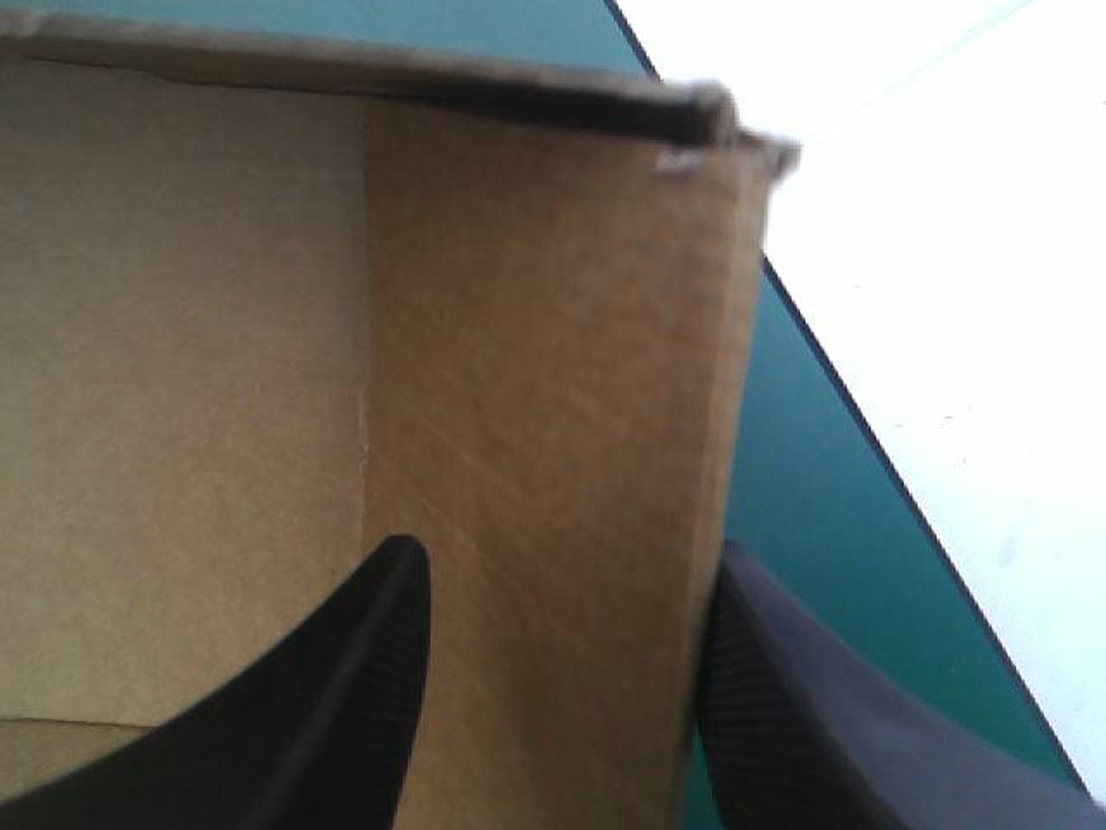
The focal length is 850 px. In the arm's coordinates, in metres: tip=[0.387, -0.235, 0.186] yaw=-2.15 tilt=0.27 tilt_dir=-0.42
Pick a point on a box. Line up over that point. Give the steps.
Box: pixel (339, 294)
Where the gripper would land: (561, 591)
Error right in the image: about -0.053 m
Error up in the image: about 0.043 m
Image right, in the arm's axes = (cos(yaw), sin(yaw)) = (cos(-2.15), sin(-2.15)) = (-0.547, -0.837)
Image up, in the arm's axes = (-sin(yaw), cos(yaw)) = (0.837, -0.547)
Move = error right * image right + error up * image up = -0.053 * (-0.547, -0.837) + 0.043 * (0.837, -0.547) = (0.065, 0.021) m
New position = tip + move = (0.387, -0.235) + (0.065, 0.021) = (0.452, -0.214) m
Distance to move = sqrt(0.065^2 + 0.021^2) = 0.068 m
Lined up already (within 0.02 m)? 0.068 >= 0.02, so no
